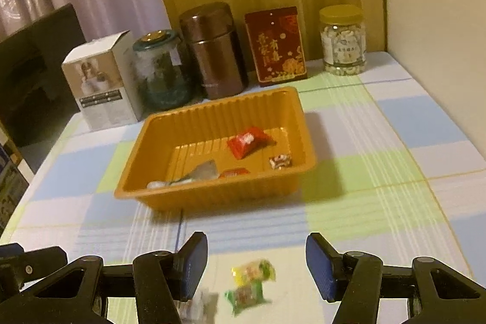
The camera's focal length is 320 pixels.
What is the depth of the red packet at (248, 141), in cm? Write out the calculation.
True span ~ 6.2 cm
Edge pixels: (231, 151), (265, 132)
Apparent span = sqrt((265 - 231)**2 + (151 - 132)**2) = 39 px
Depth = focal length * true span / apparent span = 320 * 6.2 / 39 = 50.9 cm
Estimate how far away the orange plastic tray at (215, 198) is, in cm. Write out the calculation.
True span ~ 27.2 cm
Edge pixels: (121, 174), (311, 136)
Apparent span = sqrt((311 - 121)**2 + (174 - 136)**2) = 194 px
Depth = focal length * true span / apparent span = 320 * 27.2 / 194 = 44.9 cm
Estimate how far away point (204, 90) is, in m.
0.68
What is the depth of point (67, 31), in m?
0.86
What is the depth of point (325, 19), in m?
0.60
